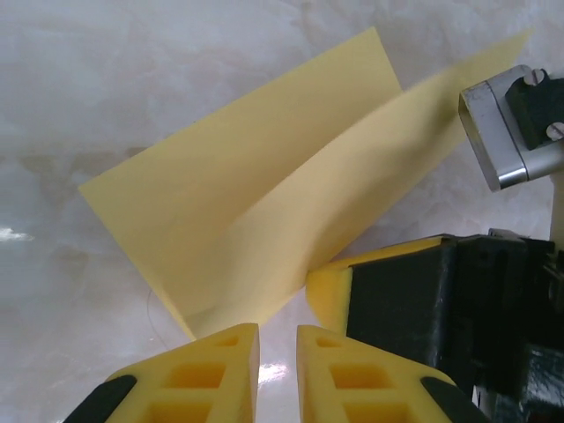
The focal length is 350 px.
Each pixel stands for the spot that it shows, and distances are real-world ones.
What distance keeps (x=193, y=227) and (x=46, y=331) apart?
0.067m

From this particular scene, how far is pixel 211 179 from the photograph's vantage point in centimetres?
15.9

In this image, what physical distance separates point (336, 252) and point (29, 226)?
14.0 centimetres

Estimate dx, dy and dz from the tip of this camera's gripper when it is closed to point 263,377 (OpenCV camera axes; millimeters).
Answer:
(-7, 46, 76)

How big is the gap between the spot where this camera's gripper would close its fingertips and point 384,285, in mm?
45

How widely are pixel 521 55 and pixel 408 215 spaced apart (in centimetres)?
20.2

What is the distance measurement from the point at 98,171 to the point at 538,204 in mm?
349

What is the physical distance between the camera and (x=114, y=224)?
13.8 centimetres

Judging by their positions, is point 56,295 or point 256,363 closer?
point 256,363

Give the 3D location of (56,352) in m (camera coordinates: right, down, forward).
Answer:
(-0.082, 0.051, 0.128)

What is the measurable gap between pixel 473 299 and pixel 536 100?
6.5 cm

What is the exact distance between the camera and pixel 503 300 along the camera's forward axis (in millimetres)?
103

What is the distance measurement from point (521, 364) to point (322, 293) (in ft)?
0.224

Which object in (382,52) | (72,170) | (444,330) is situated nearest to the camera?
(444,330)

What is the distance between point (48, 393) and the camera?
12.6cm

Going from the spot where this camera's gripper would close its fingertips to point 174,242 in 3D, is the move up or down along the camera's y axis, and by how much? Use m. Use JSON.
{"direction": "up", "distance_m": 0.022}

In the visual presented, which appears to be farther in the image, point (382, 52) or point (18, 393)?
point (382, 52)

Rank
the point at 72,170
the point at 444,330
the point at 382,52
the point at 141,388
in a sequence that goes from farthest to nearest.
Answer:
the point at 382,52 → the point at 72,170 → the point at 444,330 → the point at 141,388

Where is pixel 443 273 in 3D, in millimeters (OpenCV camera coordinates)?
(54, 19, 110)

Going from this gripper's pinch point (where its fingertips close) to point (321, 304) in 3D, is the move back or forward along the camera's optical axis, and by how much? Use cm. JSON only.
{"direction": "forward", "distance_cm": 4.7}

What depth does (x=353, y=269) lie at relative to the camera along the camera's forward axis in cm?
12.4

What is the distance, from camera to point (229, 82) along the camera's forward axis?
16.4 cm

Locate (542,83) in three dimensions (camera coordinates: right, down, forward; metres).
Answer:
(0.082, -0.040, 0.106)

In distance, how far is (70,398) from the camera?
0.425ft

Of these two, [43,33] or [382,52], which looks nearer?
[43,33]

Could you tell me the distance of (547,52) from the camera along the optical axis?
32.2cm

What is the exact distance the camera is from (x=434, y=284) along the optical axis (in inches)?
4.37
